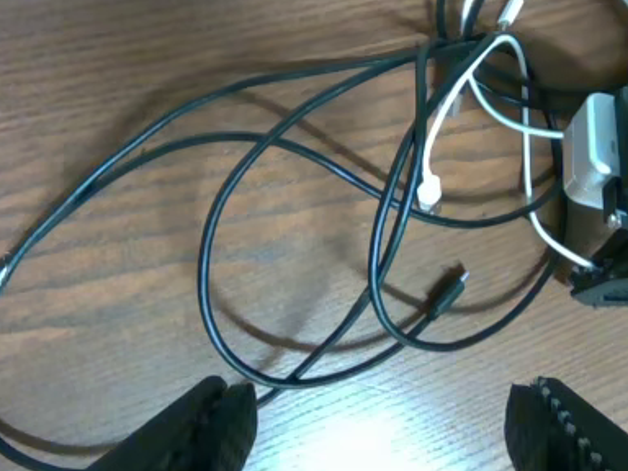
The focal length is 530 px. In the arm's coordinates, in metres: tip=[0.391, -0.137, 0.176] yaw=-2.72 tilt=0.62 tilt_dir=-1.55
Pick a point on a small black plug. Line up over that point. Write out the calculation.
Small black plug: pixel (448, 285)
Where the gripper would land: (283, 323)
Gap right in the image ≈ 0.090 m
Gap up in the image ≈ 0.020 m
Image right, in the arm's axes = (cos(yaw), sin(yaw)) = (cos(-2.72), sin(-2.72)) = (-0.912, -0.409)
Image up, in the arm's axes = (-sin(yaw), cos(yaw)) = (0.409, -0.912)
Move = gap right × image right + gap up × image up = 0.090 × (-0.912, -0.409) + 0.020 × (0.409, -0.912) = (-0.074, -0.055) m
New position = tip + move = (0.391, -0.137) + (-0.074, -0.055) = (0.317, -0.192) m
Distance to move = √((-0.074)² + (-0.055)²) = 0.092 m
Lined up to begin with (within 0.02 m)? 0.092 ≥ 0.02, so no
